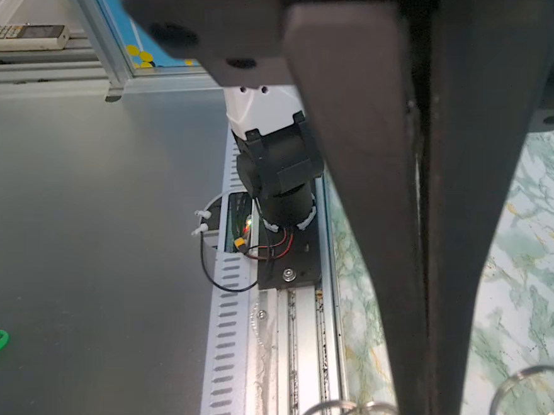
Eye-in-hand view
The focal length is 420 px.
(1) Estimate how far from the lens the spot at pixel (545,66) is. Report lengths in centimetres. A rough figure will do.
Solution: Around 6 centimetres.
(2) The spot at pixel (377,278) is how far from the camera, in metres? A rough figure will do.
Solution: Its depth is about 0.08 metres.
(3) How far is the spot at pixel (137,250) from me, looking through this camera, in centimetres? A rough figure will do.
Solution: I'd estimate 57 centimetres.
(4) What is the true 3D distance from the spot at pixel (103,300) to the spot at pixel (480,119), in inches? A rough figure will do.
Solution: ~21 inches
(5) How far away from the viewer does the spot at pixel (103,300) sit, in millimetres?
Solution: I'd say 534 millimetres.
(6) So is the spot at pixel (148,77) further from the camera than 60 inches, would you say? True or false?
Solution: False
